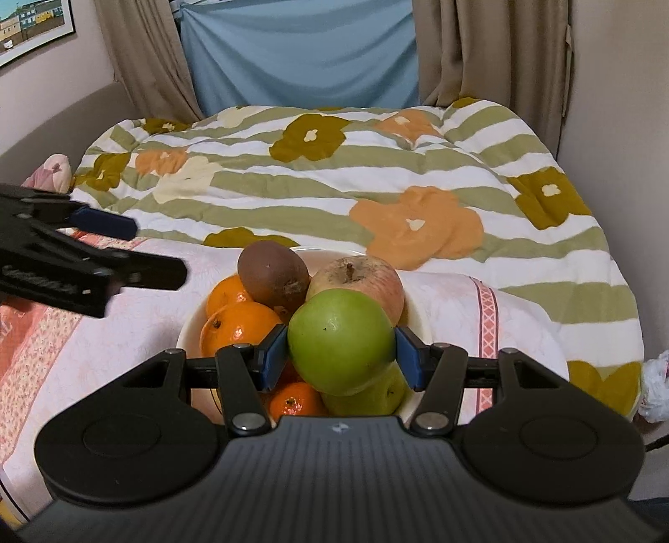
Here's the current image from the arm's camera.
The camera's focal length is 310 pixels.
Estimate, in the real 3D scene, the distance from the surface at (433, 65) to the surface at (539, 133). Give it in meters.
0.529

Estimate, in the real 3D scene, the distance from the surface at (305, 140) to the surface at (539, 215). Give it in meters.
0.670

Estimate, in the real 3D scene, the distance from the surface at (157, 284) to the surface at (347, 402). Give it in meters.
0.123

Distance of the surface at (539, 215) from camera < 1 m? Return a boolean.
true

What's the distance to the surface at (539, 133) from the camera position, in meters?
1.027

